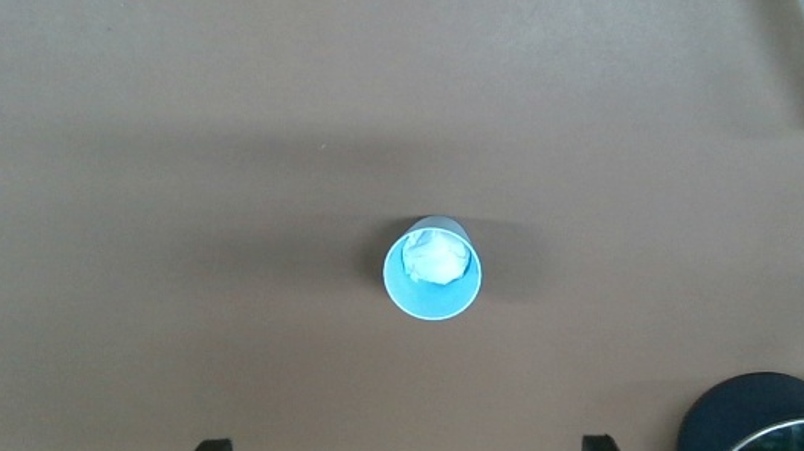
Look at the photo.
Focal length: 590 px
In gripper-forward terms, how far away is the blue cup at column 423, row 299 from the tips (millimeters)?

337 mm

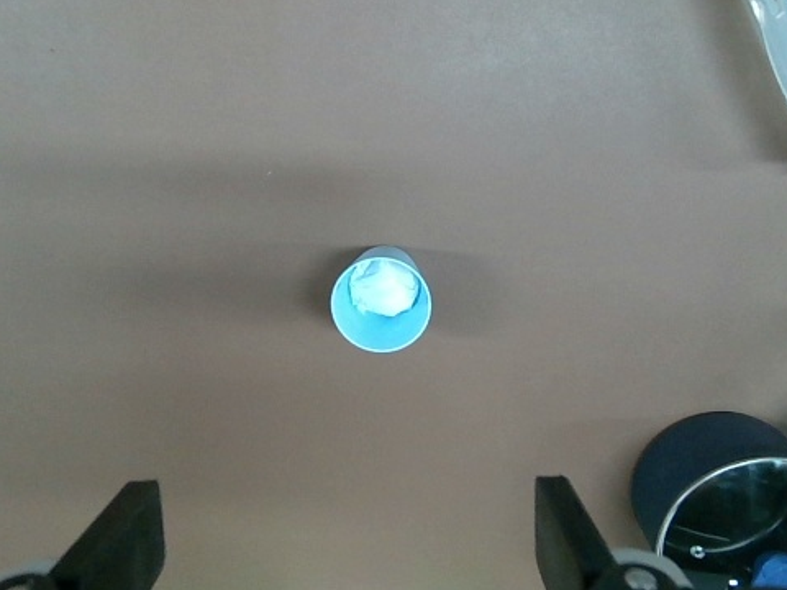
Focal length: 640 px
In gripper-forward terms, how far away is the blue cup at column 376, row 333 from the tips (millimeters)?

355 mm

